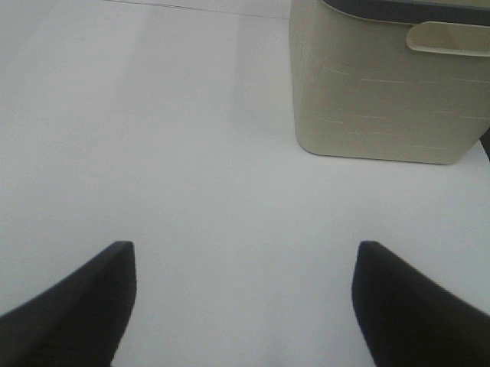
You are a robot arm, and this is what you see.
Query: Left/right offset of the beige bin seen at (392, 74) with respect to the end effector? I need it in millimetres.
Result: 127 millimetres to the right
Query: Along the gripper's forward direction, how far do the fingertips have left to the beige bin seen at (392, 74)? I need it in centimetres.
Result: 22 centimetres
